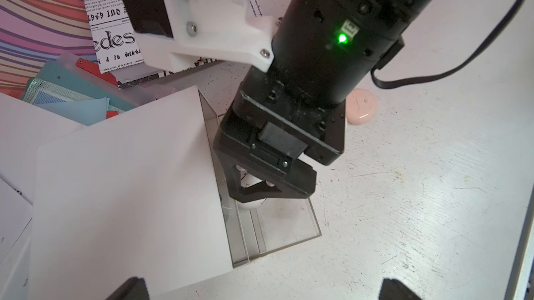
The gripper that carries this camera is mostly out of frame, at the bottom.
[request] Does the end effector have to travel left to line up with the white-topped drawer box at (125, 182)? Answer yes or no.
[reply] yes
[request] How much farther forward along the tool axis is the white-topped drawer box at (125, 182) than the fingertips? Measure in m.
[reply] approximately 0.10 meters
